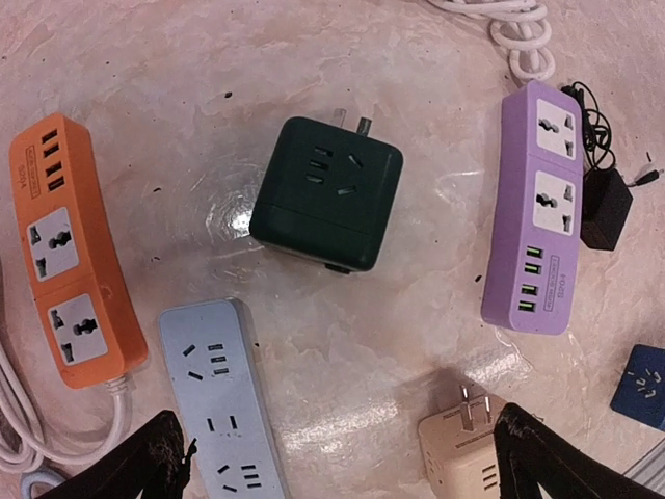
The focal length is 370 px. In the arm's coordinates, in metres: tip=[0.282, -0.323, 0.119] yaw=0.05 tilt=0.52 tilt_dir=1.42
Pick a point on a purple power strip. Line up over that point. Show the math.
Purple power strip: at (530, 283)
Going straight down, the gripper lands at: (313, 350)
Error right in the image ≈ 0.120 m
Error up in the image ≈ 0.035 m
Image right, in the arm's axes = (cos(yaw), sin(yaw)) = (cos(0.05), sin(0.05)) = (0.999, 0.050)
Image up, in the arm's axes = (-sin(yaw), cos(yaw)) = (-0.050, 0.999)
Move = error right · image right + error up · image up = 0.120 · (0.999, 0.050) + 0.035 · (-0.050, 0.999) = (0.118, 0.041) m
New position = tip + move = (0.282, -0.323) + (0.118, 0.041) = (0.400, -0.282) m
Distance to move = √(0.118² + 0.041²) = 0.125 m
Lined up already (within 0.02 m)? 0.125 ≥ 0.02, so no
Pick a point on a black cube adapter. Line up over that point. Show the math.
Black cube adapter: at (326, 194)
Going straight down, the gripper lands at: (313, 350)
Error right in the image ≈ 0.003 m
Error up in the image ≈ 0.076 m
Image right, in the arm's axes = (cos(yaw), sin(yaw)) = (cos(0.05), sin(0.05)) = (0.999, 0.050)
Image up, in the arm's axes = (-sin(yaw), cos(yaw)) = (-0.050, 0.999)
Move = error right · image right + error up · image up = 0.003 · (0.999, 0.050) + 0.076 · (-0.050, 0.999) = (-0.001, 0.076) m
New position = tip + move = (0.282, -0.323) + (-0.001, 0.076) = (0.281, -0.247) m
Distance to move = √((-0.001)² + 0.076²) = 0.076 m
Lined up already (within 0.02 m)? 0.076 ≥ 0.02, so no
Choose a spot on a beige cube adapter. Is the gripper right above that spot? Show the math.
Beige cube adapter: at (458, 436)
Going straight down, the gripper lands at: (313, 350)
Error right in the image ≈ 0.074 m
Error up in the image ≈ -0.046 m
Image right, in the arm's axes = (cos(yaw), sin(yaw)) = (cos(0.05), sin(0.05)) = (0.999, 0.050)
Image up, in the arm's axes = (-sin(yaw), cos(yaw)) = (-0.050, 0.999)
Move = error right · image right + error up · image up = 0.074 · (0.999, 0.050) + (-0.046) · (-0.050, 0.999) = (0.076, -0.042) m
New position = tip + move = (0.282, -0.323) + (0.076, -0.042) = (0.358, -0.365) m
Distance to move = √(0.076² + (-0.042)²) = 0.087 m
Lined up (within 0.02 m)? 0.087 ≥ 0.02, so no
